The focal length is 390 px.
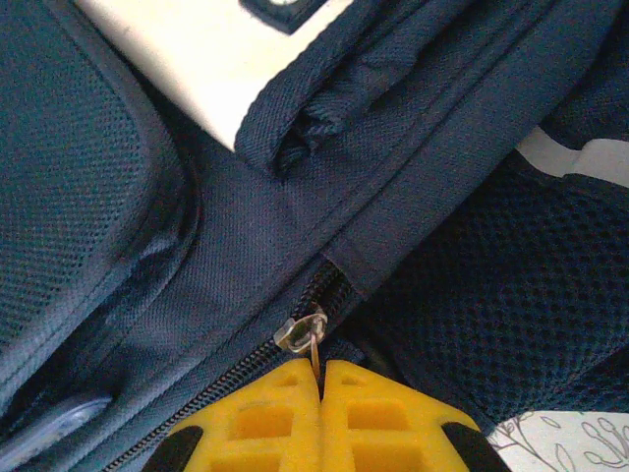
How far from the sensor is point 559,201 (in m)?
0.105

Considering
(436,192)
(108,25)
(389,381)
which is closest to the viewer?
(389,381)

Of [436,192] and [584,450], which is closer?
[436,192]

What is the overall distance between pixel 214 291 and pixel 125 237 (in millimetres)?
26

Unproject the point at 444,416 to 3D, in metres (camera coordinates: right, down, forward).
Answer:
(0.022, 0.031, 0.065)

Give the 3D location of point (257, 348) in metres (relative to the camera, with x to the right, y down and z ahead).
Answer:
(-0.016, 0.030, 0.101)

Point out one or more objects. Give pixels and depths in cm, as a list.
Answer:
- student bag [246,246]: 10.3 cm

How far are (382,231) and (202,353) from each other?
56 mm

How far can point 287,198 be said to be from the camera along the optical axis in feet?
0.328

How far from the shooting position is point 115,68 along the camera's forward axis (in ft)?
0.343

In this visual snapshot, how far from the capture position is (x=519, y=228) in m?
0.107

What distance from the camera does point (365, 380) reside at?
0.079 metres

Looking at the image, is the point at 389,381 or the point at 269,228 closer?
the point at 389,381

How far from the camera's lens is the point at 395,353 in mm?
103

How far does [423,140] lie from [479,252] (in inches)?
1.47

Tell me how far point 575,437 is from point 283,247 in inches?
5.13

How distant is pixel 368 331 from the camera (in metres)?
0.108

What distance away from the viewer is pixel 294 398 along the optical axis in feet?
0.236
